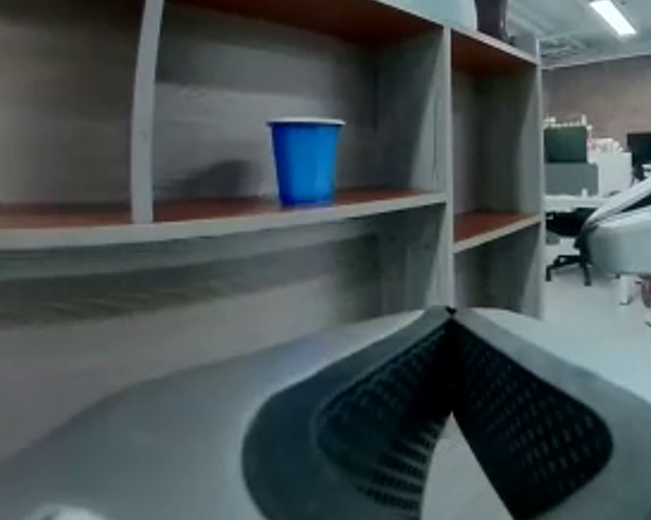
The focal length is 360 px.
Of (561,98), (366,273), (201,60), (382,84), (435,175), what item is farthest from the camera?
(561,98)

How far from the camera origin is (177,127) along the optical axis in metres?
0.364

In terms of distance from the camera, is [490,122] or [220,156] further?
[490,122]

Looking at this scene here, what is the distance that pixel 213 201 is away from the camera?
14.67 inches

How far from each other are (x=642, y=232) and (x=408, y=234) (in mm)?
351

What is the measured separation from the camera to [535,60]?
0.457m

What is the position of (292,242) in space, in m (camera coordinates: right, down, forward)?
(-0.040, -0.021, 0.458)

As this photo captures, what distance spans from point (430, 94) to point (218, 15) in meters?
0.262

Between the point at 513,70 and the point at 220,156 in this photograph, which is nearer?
the point at 220,156

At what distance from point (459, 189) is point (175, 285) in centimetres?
45.8

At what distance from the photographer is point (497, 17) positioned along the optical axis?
0.453 meters

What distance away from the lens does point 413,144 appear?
0.428 meters

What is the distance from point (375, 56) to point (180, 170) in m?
0.301

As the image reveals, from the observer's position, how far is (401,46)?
0.409 metres

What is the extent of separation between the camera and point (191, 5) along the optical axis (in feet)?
1.071

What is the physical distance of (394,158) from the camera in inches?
18.34

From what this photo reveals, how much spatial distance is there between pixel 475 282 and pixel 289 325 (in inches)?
14.84

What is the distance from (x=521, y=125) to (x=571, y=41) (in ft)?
14.376

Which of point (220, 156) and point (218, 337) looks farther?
point (218, 337)

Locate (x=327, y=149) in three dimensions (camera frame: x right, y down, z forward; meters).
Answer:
(-0.001, -0.101, 0.329)

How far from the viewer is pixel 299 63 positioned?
1.335ft

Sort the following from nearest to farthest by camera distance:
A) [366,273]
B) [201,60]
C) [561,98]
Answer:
[201,60] < [366,273] < [561,98]

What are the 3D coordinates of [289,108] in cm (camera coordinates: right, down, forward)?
(-5.0, -17.6, 41.8)
